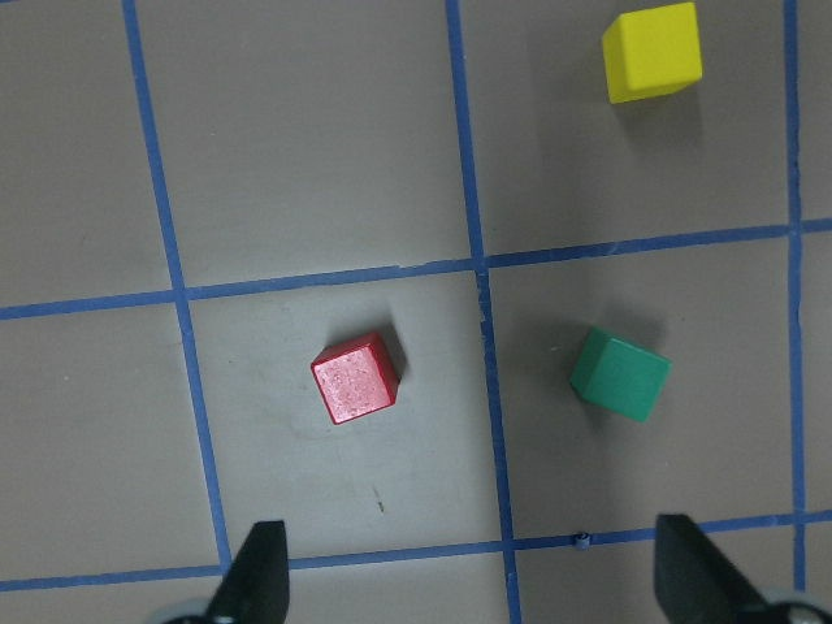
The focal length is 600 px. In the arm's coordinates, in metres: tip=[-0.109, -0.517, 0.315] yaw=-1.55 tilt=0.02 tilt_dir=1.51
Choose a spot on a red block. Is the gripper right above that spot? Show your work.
Red block: pixel (356, 380)
Going straight down, the gripper lands at: (447, 341)
Gap right in the image ~ -0.066 m
Gap up in the image ~ -0.021 m
Image right, in the arm's axes = (cos(yaw), sin(yaw)) = (cos(-1.55), sin(-1.55)) = (0.021, -1.000)
Image up, in the arm's axes = (-sin(yaw), cos(yaw)) = (1.000, 0.021)
Move = gap right * image right + gap up * image up = -0.066 * (0.021, -1.000) + (-0.021) * (1.000, 0.021) = (-0.022, 0.066) m
New position = tip + move = (-0.109, -0.517) + (-0.022, 0.066) = (-0.131, -0.451) m
Length of the move = sqrt((-0.022)**2 + 0.066**2) = 0.070 m
Lined up (within 0.02 m)? 0.070 >= 0.02, so no
